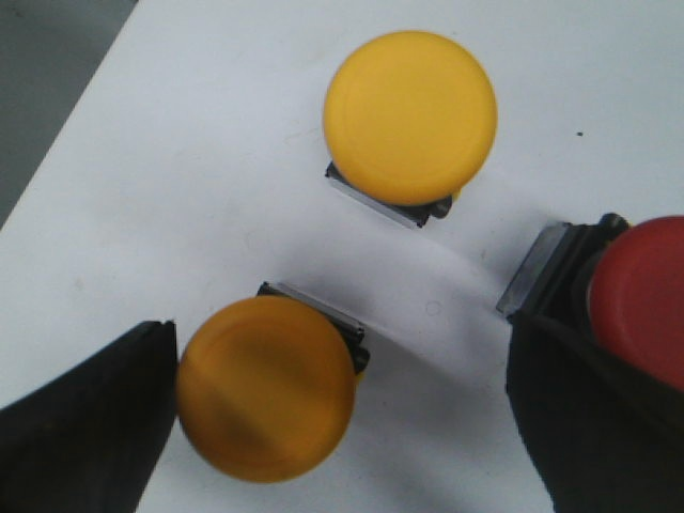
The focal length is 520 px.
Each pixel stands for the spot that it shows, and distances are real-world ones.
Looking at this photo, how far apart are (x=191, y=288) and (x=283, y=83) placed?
0.265 ft

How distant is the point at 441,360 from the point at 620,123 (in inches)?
4.13

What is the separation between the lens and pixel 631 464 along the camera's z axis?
7.4 cm

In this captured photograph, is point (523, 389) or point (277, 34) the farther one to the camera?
point (277, 34)

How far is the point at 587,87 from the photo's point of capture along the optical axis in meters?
0.188

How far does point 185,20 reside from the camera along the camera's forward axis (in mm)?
195

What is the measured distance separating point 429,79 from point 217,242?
0.104 metres

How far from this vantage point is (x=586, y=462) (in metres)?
0.085

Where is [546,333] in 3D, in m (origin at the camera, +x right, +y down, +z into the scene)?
(0.039, 0.019, 0.100)

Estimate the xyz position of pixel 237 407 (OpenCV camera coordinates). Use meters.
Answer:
(-0.022, 0.036, 0.109)

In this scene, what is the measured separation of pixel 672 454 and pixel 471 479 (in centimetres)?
12.7

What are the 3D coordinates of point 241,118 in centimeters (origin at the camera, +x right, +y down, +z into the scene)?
(-3.7, -4.2, 19.1)

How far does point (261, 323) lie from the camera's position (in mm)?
111

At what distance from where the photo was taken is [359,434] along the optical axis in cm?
18.2

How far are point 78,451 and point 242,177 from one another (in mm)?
127

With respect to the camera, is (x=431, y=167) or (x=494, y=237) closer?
(x=431, y=167)

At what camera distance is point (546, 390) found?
0.099 m

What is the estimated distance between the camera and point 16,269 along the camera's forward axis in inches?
7.42

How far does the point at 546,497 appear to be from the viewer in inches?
7.04

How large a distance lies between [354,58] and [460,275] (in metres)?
0.096

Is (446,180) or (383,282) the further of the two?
(383,282)
